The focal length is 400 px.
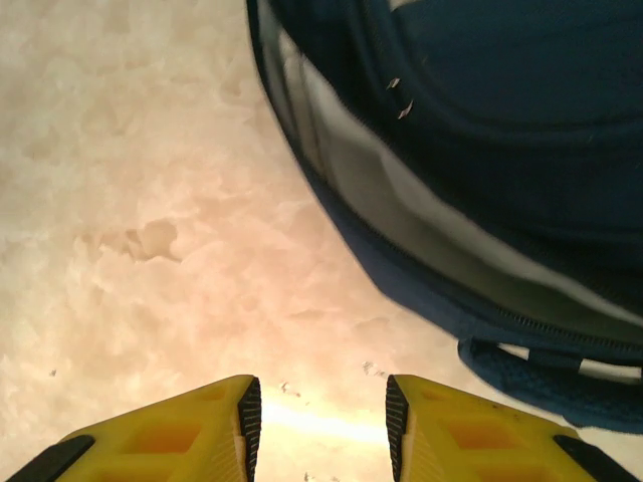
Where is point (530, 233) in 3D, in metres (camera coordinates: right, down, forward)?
(0.106, -0.006, 0.200)

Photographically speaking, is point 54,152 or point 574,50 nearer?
point 574,50

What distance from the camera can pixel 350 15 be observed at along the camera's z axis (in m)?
0.215

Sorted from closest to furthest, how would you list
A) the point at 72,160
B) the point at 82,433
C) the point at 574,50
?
1. the point at 82,433
2. the point at 574,50
3. the point at 72,160

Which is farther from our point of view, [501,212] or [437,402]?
[501,212]

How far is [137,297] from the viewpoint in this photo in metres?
0.262

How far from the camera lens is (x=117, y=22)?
0.261m

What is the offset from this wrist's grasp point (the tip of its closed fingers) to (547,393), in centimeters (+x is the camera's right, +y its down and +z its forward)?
(9.9, 3.0, 8.0)

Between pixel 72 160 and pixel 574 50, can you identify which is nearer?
pixel 574 50

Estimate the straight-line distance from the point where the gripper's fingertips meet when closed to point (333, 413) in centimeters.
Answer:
14.9

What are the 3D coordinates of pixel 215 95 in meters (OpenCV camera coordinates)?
(-0.066, -0.093, 0.245)

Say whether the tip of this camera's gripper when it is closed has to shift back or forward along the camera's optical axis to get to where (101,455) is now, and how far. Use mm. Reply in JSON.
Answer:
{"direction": "back", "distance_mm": 34}

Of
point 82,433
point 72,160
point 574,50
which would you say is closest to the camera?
point 82,433

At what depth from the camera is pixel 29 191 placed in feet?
0.930

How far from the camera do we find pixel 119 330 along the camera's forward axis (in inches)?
10.45

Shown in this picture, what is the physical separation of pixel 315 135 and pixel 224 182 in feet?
0.215

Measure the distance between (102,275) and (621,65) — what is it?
0.323 meters

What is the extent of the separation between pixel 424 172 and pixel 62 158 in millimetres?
247

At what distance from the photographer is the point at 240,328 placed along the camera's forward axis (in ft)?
0.796

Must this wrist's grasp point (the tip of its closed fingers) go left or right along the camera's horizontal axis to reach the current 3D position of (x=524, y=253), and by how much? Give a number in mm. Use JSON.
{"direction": "right", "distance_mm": 99}

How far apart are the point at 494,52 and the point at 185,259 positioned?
21.3cm

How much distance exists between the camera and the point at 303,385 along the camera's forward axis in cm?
23.2

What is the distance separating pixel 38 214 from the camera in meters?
0.282

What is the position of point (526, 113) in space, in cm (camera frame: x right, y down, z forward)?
(10.4, -6.7, 19.9)

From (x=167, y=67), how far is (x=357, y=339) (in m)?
0.209

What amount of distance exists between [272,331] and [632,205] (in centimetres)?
19.8

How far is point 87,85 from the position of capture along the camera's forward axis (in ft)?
0.880
